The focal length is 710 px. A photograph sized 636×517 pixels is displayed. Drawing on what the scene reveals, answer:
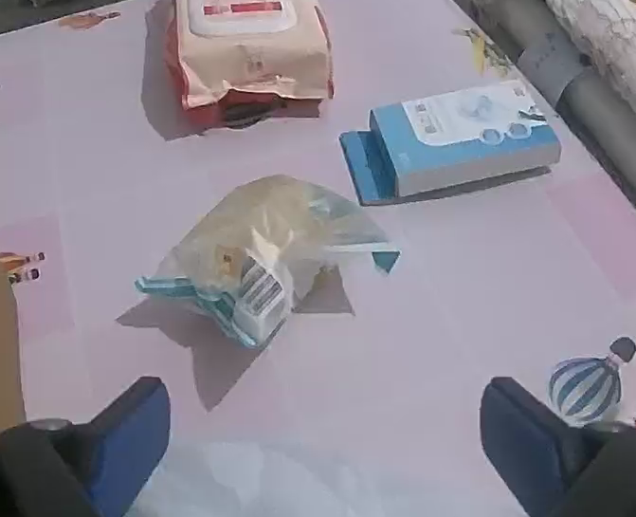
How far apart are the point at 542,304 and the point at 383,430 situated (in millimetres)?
118

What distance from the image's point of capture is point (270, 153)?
17.88 inches

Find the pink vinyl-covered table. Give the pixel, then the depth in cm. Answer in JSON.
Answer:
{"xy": [93, 110], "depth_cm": 48.7}

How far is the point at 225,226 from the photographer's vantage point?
349 millimetres

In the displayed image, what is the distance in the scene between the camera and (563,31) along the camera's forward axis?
0.50 m

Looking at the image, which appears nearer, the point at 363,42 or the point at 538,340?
the point at 538,340

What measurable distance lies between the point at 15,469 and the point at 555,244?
0.37 m

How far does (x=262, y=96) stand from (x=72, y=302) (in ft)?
0.62

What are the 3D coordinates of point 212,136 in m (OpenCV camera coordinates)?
(-0.070, -0.081, 0.465)

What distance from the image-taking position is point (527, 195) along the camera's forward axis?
0.43 m

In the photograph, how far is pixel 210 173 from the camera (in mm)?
444

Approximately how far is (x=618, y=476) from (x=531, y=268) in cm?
32.3

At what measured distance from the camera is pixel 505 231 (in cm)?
41.2

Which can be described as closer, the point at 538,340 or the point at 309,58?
the point at 538,340

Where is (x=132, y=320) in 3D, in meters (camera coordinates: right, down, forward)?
(-0.101, 0.034, 0.375)

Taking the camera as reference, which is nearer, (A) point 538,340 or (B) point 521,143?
(A) point 538,340

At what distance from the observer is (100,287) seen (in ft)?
1.27

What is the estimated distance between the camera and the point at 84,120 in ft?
1.58
